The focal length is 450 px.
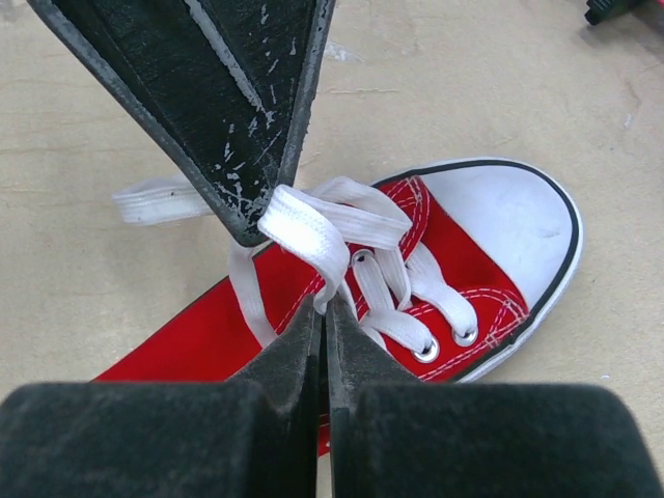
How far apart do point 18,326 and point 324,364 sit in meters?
0.174

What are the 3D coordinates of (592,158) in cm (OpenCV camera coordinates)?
(13.1, -4.5, 22.6)

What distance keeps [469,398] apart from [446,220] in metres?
0.140

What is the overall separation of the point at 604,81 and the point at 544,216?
0.130 m

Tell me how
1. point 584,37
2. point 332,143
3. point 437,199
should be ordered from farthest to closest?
1. point 584,37
2. point 332,143
3. point 437,199

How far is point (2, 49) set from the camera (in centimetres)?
25.4

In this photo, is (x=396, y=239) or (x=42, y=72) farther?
(x=42, y=72)

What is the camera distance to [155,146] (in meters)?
0.230

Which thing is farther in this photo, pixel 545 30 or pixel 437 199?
pixel 545 30

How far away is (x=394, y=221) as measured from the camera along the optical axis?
0.146 m

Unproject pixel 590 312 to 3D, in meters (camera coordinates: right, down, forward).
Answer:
(0.114, 0.028, 0.198)

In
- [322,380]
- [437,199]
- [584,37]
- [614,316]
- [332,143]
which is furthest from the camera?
[584,37]

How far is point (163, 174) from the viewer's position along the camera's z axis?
0.733 ft

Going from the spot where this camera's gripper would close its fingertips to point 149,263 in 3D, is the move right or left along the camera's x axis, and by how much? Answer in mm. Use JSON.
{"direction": "left", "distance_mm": 81}

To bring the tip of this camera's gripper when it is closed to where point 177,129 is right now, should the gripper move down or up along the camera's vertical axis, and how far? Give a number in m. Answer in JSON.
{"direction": "up", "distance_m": 0.044}

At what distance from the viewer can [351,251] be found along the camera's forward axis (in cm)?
16.1

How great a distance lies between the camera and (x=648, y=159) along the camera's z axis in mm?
225

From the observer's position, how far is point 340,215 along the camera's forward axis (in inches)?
5.10

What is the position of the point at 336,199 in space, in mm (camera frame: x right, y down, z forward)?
(1, -16, 144)

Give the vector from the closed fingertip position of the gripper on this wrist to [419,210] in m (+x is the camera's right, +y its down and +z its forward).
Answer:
(0.036, -0.032, 0.021)

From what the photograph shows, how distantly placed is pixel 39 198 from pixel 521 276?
0.222m

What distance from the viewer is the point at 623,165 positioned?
22.4cm

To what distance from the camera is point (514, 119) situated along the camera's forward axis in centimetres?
23.4

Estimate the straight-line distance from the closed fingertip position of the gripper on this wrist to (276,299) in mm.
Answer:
22

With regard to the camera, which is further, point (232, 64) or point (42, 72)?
point (42, 72)

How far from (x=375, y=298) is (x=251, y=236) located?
0.053 metres
